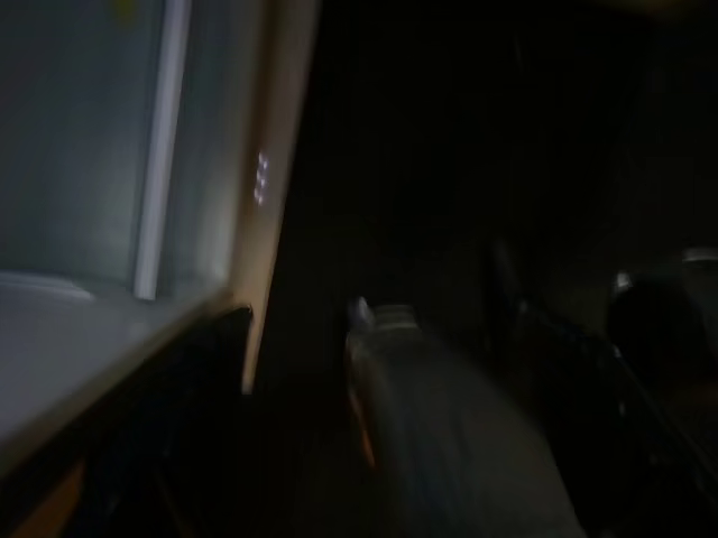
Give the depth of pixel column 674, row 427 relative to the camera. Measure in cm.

6.4 centimeters

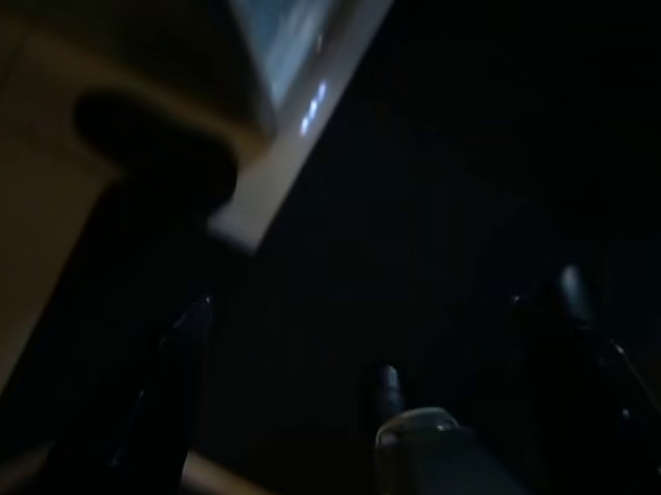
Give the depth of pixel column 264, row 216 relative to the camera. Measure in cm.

59.7 centimeters

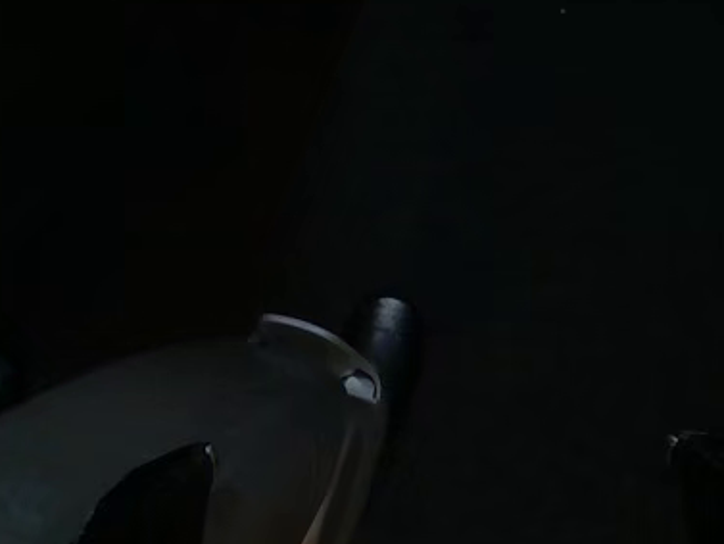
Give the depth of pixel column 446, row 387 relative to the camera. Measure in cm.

59.5 centimeters

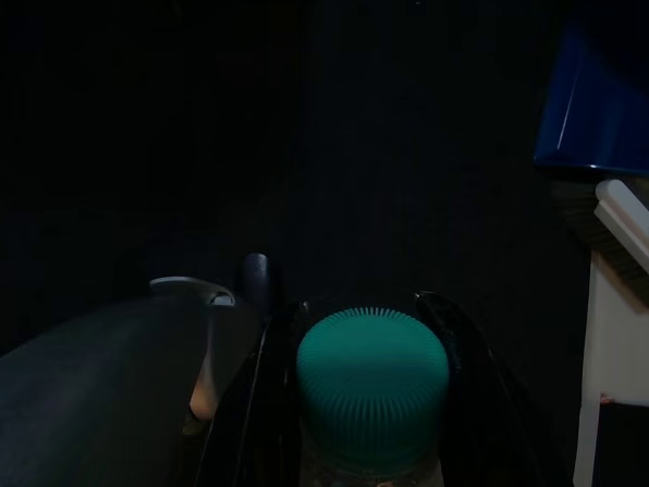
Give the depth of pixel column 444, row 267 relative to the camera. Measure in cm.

62.1 centimeters

